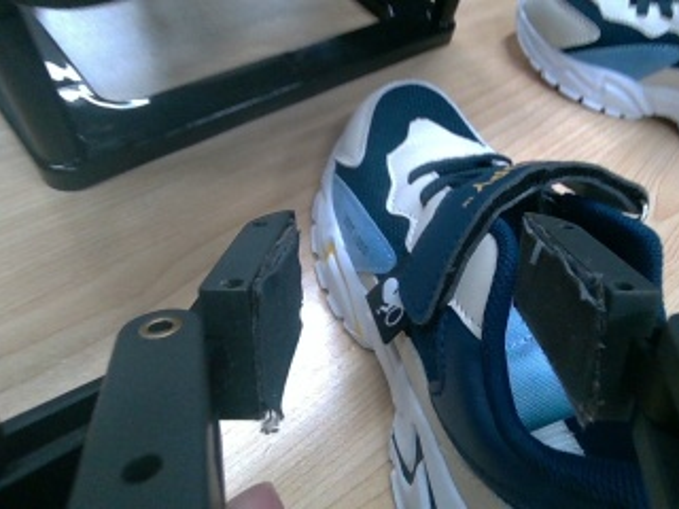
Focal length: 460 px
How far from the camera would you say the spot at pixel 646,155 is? 29.1 centimeters
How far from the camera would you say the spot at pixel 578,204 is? 12.6 centimeters
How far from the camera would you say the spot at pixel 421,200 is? 16.2 centimeters
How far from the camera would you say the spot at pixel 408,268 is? 13.6 centimeters
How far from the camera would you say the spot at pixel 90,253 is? 19.8 centimeters
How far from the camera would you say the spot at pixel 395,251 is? 15.8 centimeters
